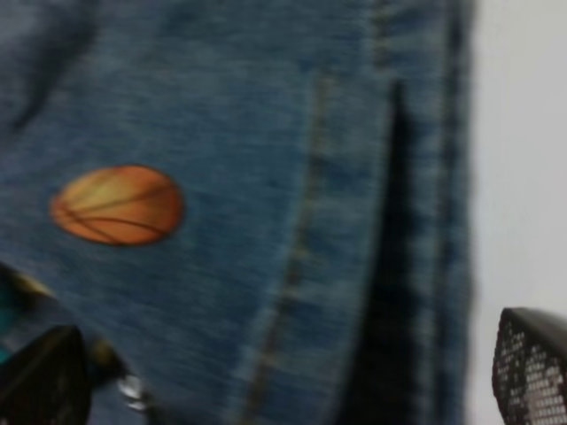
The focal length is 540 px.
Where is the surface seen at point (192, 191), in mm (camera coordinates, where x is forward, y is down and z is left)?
(128, -5, 22)

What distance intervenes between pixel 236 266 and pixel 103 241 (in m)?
0.032

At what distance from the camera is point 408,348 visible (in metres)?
0.127

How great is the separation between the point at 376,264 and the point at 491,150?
0.036 metres

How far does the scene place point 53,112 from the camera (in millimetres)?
139

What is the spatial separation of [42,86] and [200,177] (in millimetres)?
50

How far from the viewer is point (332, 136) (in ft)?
0.412

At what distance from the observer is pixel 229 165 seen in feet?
0.425

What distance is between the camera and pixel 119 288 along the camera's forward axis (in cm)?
12.2

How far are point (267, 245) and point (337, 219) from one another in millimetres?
17

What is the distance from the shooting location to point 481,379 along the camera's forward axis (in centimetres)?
12.5

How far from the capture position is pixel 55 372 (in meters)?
0.093

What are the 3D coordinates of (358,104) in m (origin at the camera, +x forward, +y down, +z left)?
(0.126, -0.026, -0.017)

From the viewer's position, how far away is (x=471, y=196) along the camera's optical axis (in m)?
0.122

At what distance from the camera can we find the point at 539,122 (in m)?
0.117

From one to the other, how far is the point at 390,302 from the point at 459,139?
0.041m

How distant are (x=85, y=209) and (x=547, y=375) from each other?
4.04 inches

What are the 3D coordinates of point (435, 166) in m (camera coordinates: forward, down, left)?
(0.124, -0.011, -0.034)
